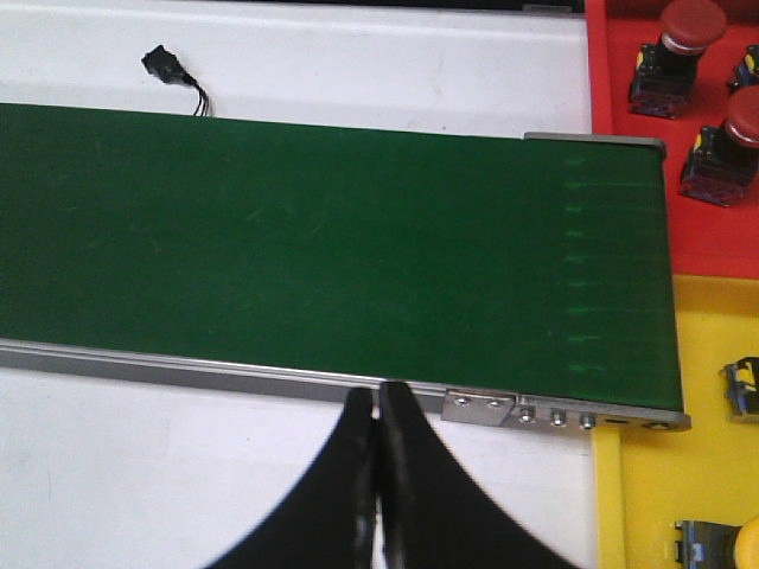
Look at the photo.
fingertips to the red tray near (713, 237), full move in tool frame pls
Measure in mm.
right: 212, down: 42 and forward: 267

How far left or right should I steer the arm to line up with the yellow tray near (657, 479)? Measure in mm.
right: 150

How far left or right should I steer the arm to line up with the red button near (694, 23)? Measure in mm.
right: 188

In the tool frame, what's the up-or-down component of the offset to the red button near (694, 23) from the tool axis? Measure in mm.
up: 86

